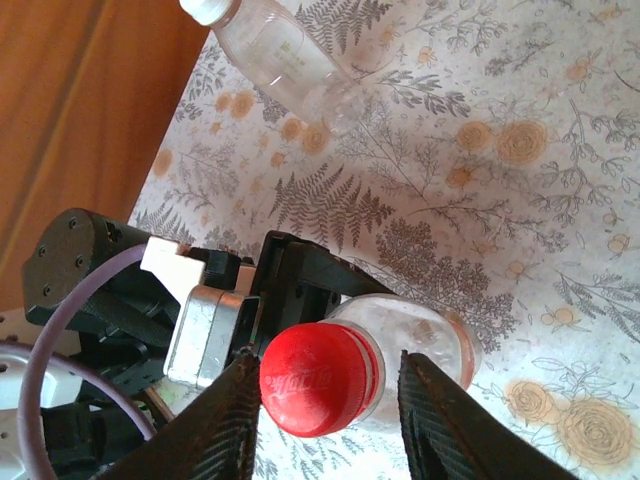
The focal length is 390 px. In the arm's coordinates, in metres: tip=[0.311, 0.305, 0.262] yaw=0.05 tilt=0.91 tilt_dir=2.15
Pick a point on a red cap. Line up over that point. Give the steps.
Red cap: at (318, 369)
Spot straight below the gripper: (349, 372)
Gap right in the image: about -0.007 m
Gap up in the image: about 0.000 m
Image right, in the arm's axes = (cos(yaw), sin(yaw)) = (cos(0.05), sin(0.05)) = (0.999, 0.050)
Image up, in the arm's axes = (-sin(yaw), cos(yaw)) = (-0.050, 0.999)
Move = gap right * image right + gap up * image up = -0.007 * (0.999, 0.050) + 0.000 * (-0.050, 0.999) = (-0.007, 0.000) m
Goal = tip + move = (0.311, 0.305) + (-0.007, 0.000) = (0.304, 0.305) m
Distance to move = sqrt((-0.007)^2 + 0.000^2) = 0.007 m
Lined up already (within 0.02 m)? 0.007 < 0.02, so yes
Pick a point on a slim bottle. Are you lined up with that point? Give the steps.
Slim bottle: at (263, 40)
Spot straight below the gripper: (349, 372)
Gap right in the image: about -0.118 m
Gap up in the image: about 0.240 m
Image right, in the arm's axes = (cos(yaw), sin(yaw)) = (cos(0.05), sin(0.05)) = (0.999, 0.050)
Image up, in the arm's axes = (-sin(yaw), cos(yaw)) = (-0.050, 0.999)
Move = gap right * image right + gap up * image up = -0.118 * (0.999, 0.050) + 0.240 * (-0.050, 0.999) = (-0.130, 0.234) m
Goal = tip + move = (0.311, 0.305) + (-0.130, 0.234) = (0.181, 0.539) m
Distance to move = sqrt((-0.130)^2 + 0.234^2) = 0.268 m
Lined up (within 0.02 m)? 0.268 >= 0.02, so no
